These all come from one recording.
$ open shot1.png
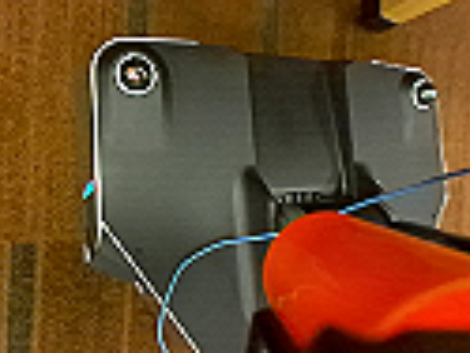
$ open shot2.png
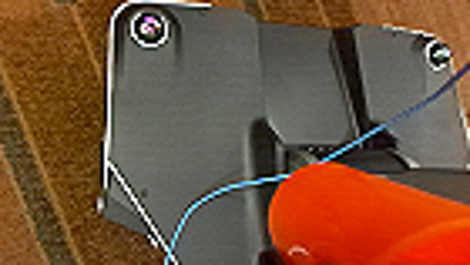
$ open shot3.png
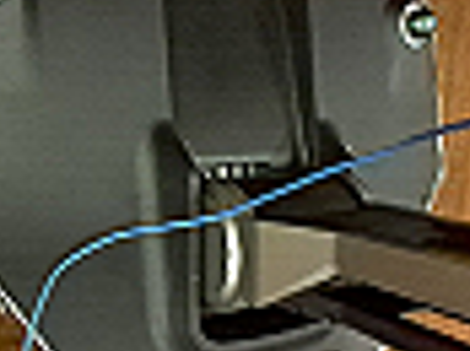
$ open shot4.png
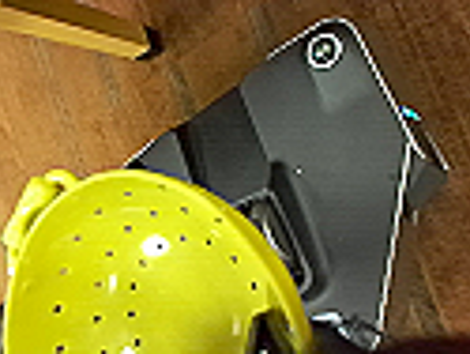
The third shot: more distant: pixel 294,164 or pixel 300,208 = pixel 294,164
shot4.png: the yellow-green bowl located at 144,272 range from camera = 6.2 in
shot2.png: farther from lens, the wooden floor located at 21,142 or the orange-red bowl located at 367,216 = the wooden floor
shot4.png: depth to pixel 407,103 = 22.5 in
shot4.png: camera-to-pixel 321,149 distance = 22.0 in
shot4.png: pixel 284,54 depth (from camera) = 23.4 in
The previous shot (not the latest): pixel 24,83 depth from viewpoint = 16.2 in
